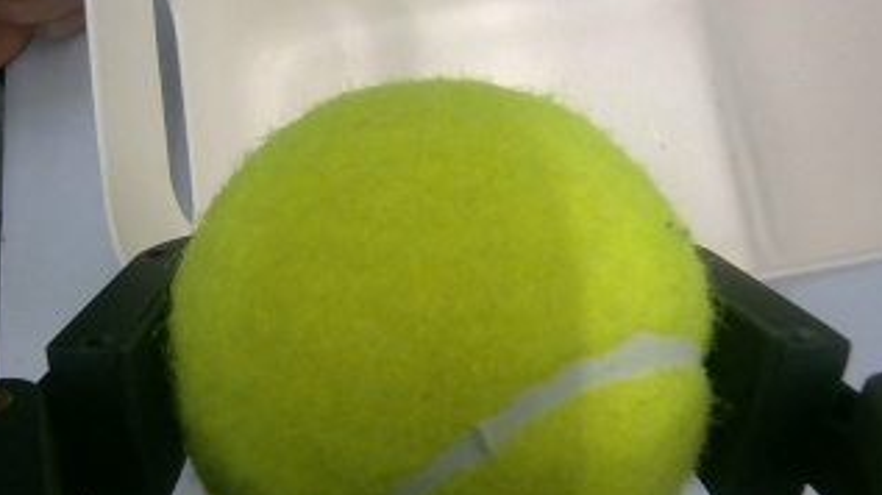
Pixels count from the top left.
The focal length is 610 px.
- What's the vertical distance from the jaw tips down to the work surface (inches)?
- 6.4 inches
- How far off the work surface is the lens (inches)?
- 10.8 inches
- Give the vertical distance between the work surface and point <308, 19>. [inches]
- 0.9 inches
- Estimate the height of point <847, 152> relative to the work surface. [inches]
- 1.9 inches
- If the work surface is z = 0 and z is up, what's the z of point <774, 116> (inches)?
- 0.9 inches
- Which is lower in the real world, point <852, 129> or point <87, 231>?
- point <87, 231>
